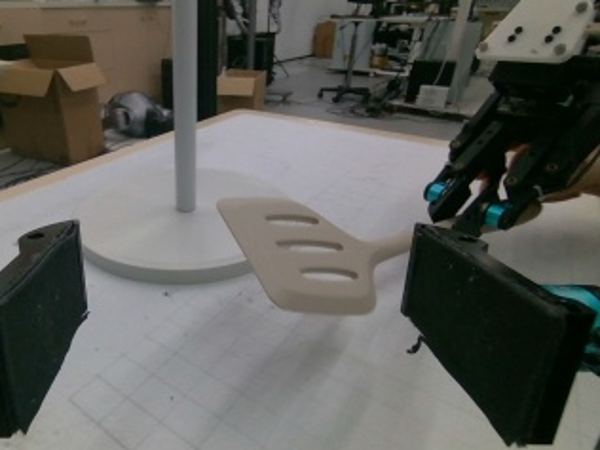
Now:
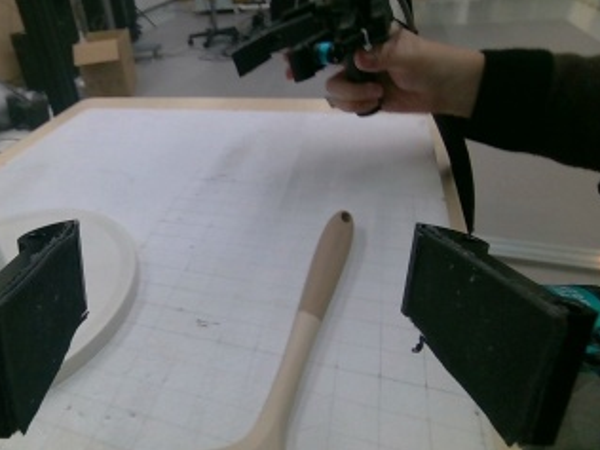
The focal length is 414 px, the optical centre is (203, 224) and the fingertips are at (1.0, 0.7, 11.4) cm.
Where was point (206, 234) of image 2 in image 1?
[356, 214]
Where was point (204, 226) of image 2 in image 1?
[354, 209]
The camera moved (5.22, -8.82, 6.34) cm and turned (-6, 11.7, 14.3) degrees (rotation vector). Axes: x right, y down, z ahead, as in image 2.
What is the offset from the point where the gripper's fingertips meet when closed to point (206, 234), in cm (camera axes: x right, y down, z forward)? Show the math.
Same point in image 1: (356, 214)
Lens distortion: small
Without the rotation = (356, 214) rotated by (6, -11.7, -14.3) degrees = (255, 146)
Parallax in y = 146 − 234 = -88 px
Pixels from centre = 146 − 224 = -78 px
Depth = (focal length × move down − pixels from centre × move ahead) ÷ parallax = (414 × (-8.82) − (-78) × 6.34) ÷ (-88) = (-3651.48 − (-494.52)) ÷ (-88) = -3156.96 ÷ (-88) = 35.9 cm
Right of the camera = (x − centre x) × depth ÷ focal length = (206 − 203) × 35.9 ÷ 414 = 0.3 cm
Down from the camera = (y − centre y) × depth ÷ focal length = (234 − 224) × 35.9 ÷ 414 = 0.9 cm
From the fingertips = (right, down, depth) − fingertips = (0.3, 0.9, 35.9) − (1.0, 0.7, 11.4) = (-0.7, 0.2, 24.5) cm
Is that point where the fingertips would close? no
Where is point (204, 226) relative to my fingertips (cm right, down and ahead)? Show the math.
Same point in image 1: (354, 209)
Lens distortion: small
Without the rotation = (354, 209) rotated by (6, -11.7, -14.3) degrees = (253, 142)
Parallax in y = 142 − 226 = -84 px
Pixels from centre = 142 − 224 = -82 px
Depth = (focal length × move down − pixels from centre × move ahead) ÷ parallax = (414 × (-8.82) − (-82) × 6.34) ÷ (-84) = (-3651.48 − (-519.88)) ÷ (-84) = -3131.6 ÷ (-84) = 37.3 cm
Right of the camera = (x − centre x) × depth ÷ focal length = (204 − 203) × 37.3 ÷ 414 = 0.1 cm
Down from the camera = (y − centre y) × depth ÷ focal length = (226 − 224) × 37.3 ÷ 414 = 0.2 cm
From the fingertips = (right, down, depth) − fingertips = (0.1, 0.2, 37.3) − (1.0, 0.7, 11.4) = (-0.9, -0.5, 25.9) cm
Is that point where the fingertips would close? no
